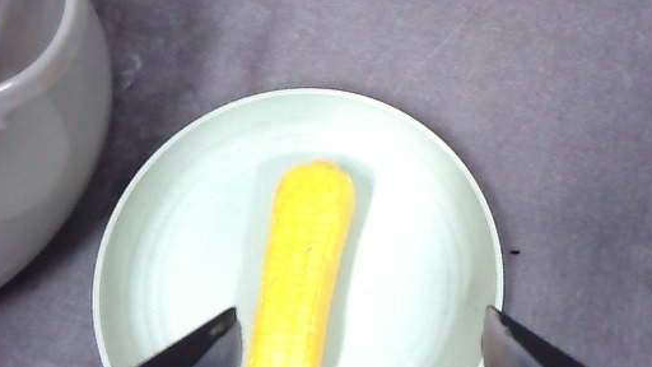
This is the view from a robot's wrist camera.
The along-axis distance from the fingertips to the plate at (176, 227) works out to 169 mm.
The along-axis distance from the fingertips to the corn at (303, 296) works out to 116 mm.
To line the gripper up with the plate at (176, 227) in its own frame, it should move 100 mm left and 47 mm down.
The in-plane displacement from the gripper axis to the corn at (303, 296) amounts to 27 mm left and 59 mm down.
